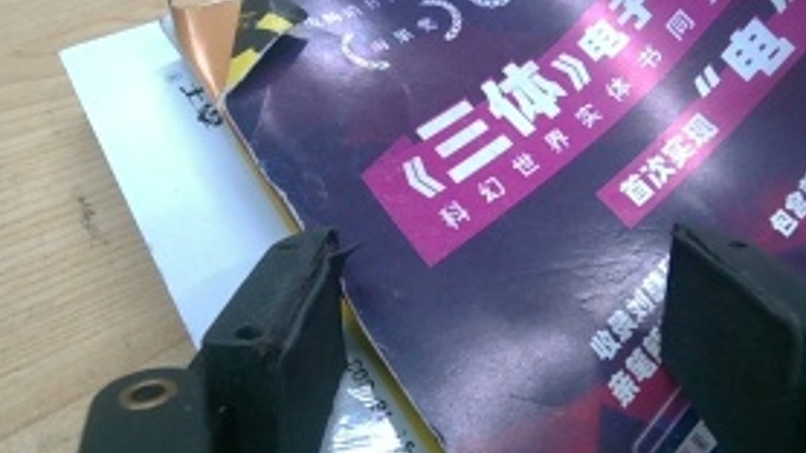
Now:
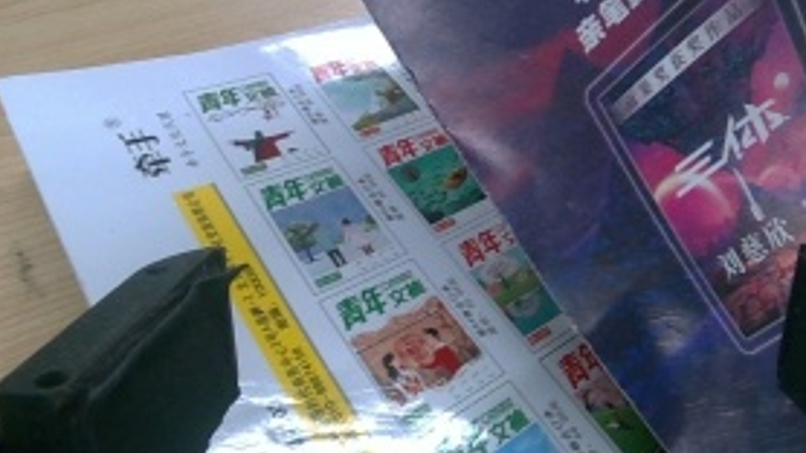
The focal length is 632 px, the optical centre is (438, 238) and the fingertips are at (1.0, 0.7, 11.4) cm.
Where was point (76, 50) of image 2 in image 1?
out of view
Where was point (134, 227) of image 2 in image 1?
[199, 186]
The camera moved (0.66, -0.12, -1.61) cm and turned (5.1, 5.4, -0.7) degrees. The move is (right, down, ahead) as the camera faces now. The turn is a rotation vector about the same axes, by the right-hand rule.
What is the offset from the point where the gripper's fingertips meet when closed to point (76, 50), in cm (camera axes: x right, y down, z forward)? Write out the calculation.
In image 1: out of view, so can't triangulate
Depth by eye ≈ 20.2 cm
Right of the camera ≈ -11.7 cm
Down from the camera ≈ -6.1 cm
Offset = (right, down, depth) - fingertips = (-11.7, -6.1, 20.2) - (1.0, 0.7, 11.4) = (-12.7, -6.8, 8.8) cm
If I closed now, would that point be between the fingertips? no
